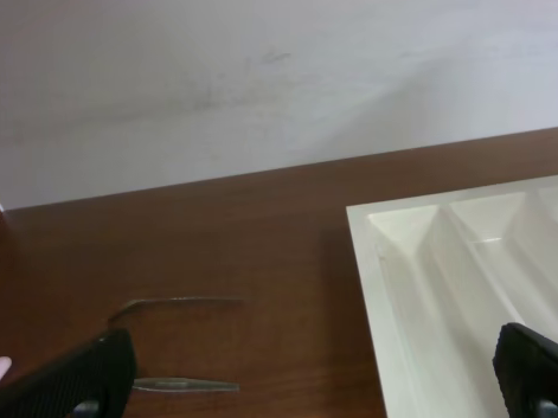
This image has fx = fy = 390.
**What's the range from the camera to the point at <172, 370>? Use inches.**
Looks like 12.5in.

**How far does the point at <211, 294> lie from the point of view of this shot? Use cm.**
Close to 38.7cm.

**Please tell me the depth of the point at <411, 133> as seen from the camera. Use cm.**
The camera is 58.3cm from the point at <411, 133>.

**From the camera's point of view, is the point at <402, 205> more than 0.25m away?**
Yes

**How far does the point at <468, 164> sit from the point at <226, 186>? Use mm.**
About 355mm, straight-line.

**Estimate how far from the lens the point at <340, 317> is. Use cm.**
The point at <340, 317> sits about 32.3cm away.

